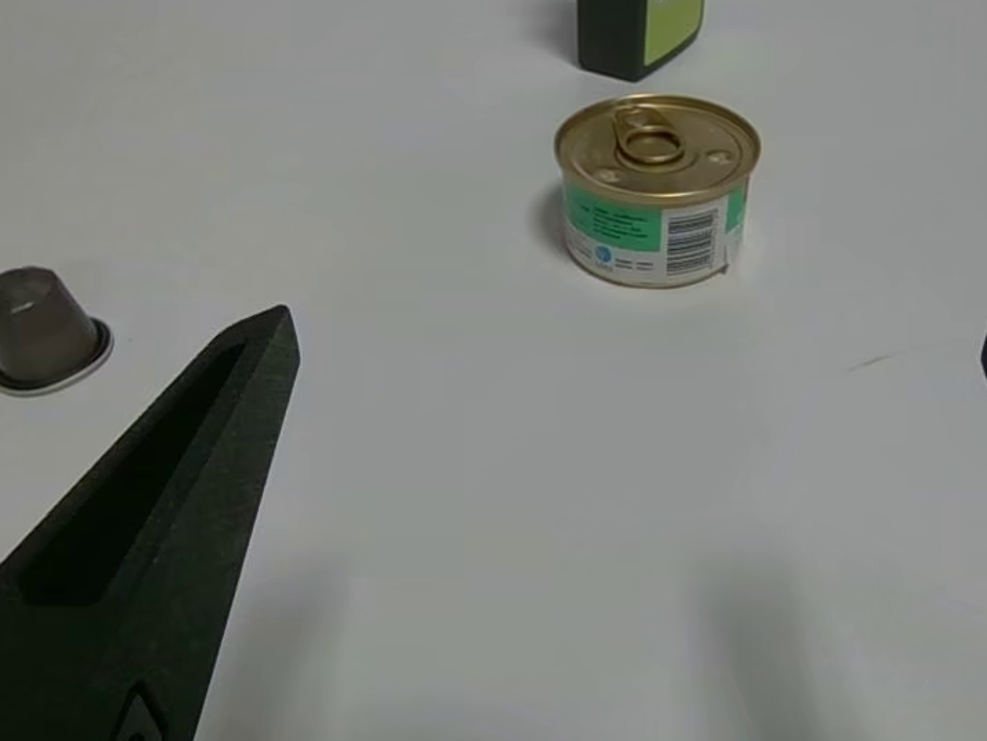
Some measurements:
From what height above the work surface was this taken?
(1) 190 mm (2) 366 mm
(1) 190 mm
